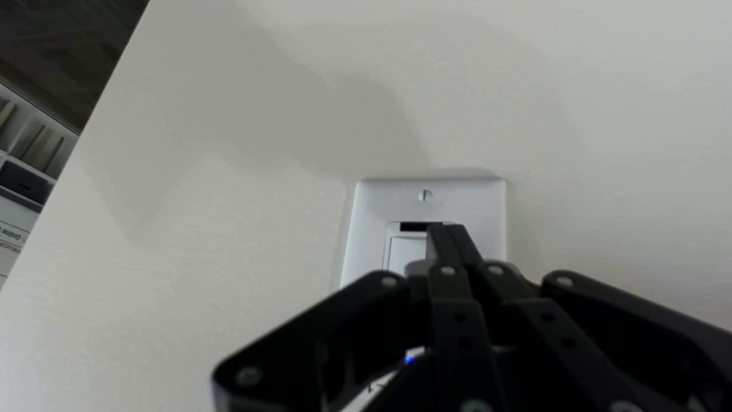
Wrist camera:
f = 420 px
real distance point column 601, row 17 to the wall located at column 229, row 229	243 mm
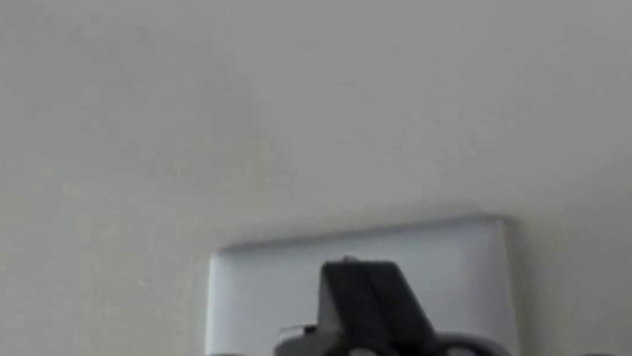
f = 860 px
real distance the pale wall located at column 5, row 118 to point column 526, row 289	173 mm
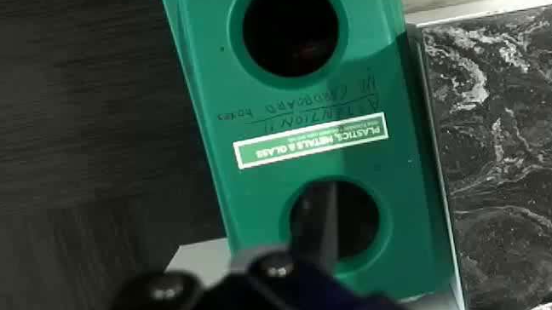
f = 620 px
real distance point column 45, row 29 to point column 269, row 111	883 mm
